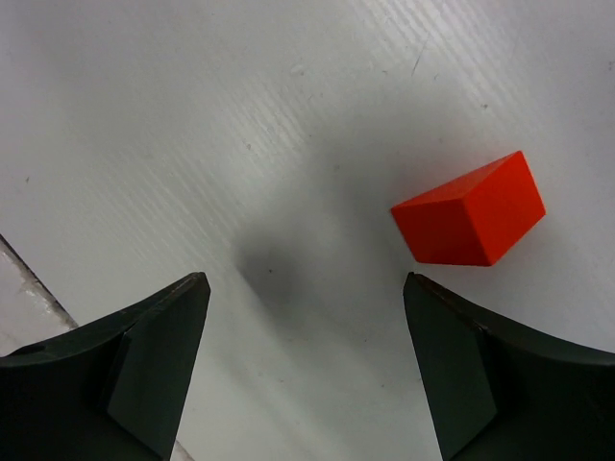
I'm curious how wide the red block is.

31 mm.

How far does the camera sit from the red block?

114 mm.

